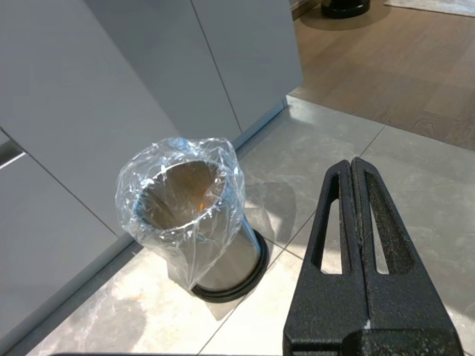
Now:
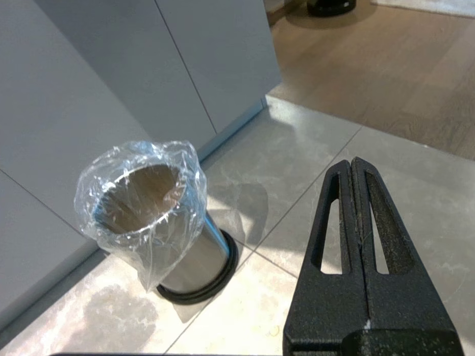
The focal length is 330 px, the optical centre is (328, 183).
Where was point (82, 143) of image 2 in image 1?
[117, 140]
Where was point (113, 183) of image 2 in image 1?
[151, 179]
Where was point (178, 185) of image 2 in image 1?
[217, 181]
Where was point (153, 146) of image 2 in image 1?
[189, 143]
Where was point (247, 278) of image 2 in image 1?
[279, 276]
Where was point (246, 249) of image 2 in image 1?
[276, 247]
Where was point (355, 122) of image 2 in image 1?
[377, 122]
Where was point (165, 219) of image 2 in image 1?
[209, 214]
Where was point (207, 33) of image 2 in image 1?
[237, 32]
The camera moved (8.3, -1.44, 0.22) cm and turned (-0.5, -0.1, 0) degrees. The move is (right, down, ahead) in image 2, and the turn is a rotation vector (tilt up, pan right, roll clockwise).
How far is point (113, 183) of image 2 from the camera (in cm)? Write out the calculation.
Same point in image 1: (151, 179)
Lens distortion: small
Without the rotation = (151, 179) rotated by (0.5, 0.1, 0) degrees = (152, 176)
Shift in x = 152 - 113 = 39 px
Pixels from centre = 152 - 328 = -176 px
Depth = (focal length · move right - pixels from centre · move ahead) / shift = (330 · 8.3 - (-176) · 0.22) / 39 = (2739 - (-38.72)) / 39 = 2777.72 / 39 = 71.2 cm
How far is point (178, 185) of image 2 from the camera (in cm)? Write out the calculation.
Same point in image 1: (217, 181)
Lens distortion: small
Without the rotation = (217, 181) rotated by (0.5, 0.1, 0) degrees = (218, 178)
Shift in x = 218 - 178 = 40 px
Pixels from centre = 218 - 328 = -110 px
Depth = (focal length · move right - pixels from centre · move ahead) / shift = (330 · 8.3 - (-110) · 0.22) / 40 = (2739 - (-24.2)) / 40 = 2763.2 / 40 = 69.1 cm
